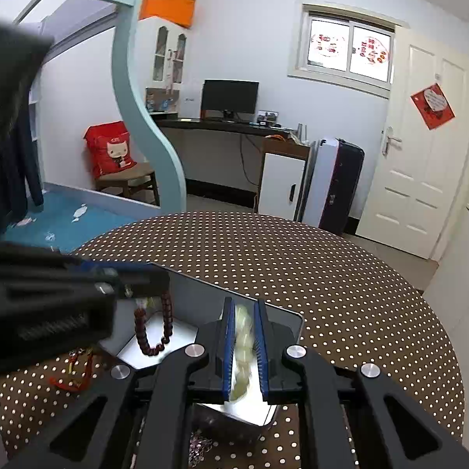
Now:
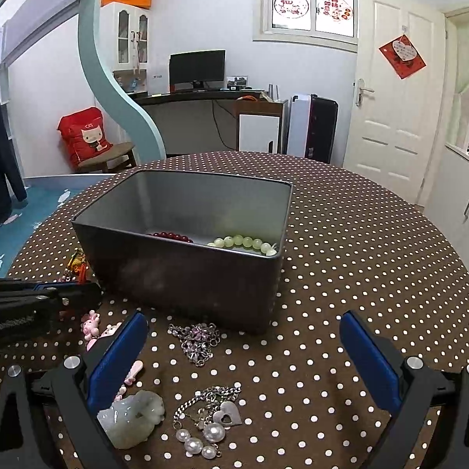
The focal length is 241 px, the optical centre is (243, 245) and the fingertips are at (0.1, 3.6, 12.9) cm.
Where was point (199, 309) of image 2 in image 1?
[195, 423]
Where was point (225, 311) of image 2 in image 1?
[219, 427]
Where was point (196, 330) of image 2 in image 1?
[191, 436]
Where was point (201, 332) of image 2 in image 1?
[196, 443]
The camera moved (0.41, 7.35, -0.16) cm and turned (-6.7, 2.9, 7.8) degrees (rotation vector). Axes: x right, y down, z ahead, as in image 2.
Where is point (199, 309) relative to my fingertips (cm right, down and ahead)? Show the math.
Same point in image 1: (195, 423)
Lens distortion: too large to triangulate
Estimated depth ≈ 15.0 cm
Right of the camera = (x - centre x) · depth / focal length = (199 - 243) · 15.0 / 241 = -2.7 cm
Down from the camera = (y - centre y) · depth / focal length = (309 - 245) · 15.0 / 241 = 4.0 cm
Offset = (right, down, depth) - fingertips = (-2.7, 4.0, 15.0) - (0.1, 3.6, 12.9) = (-2.8, 0.4, 2.1) cm
If I closed now, would that point be between the fingertips? no
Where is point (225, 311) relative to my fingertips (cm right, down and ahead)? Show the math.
Same point in image 1: (219, 427)
Lens distortion: too large to triangulate
Estimated depth ≈ 14.5 cm
Right of the camera = (x - centre x) · depth / focal length = (225 - 243) · 14.5 / 241 = -1.1 cm
Down from the camera = (y - centre y) · depth / focal length = (311 - 245) · 14.5 / 241 = 4.0 cm
Offset = (right, down, depth) - fingertips = (-1.1, 4.0, 14.5) - (0.1, 3.6, 12.9) = (-1.2, 0.4, 1.6) cm
If I closed now, would that point be between the fingertips? maybe
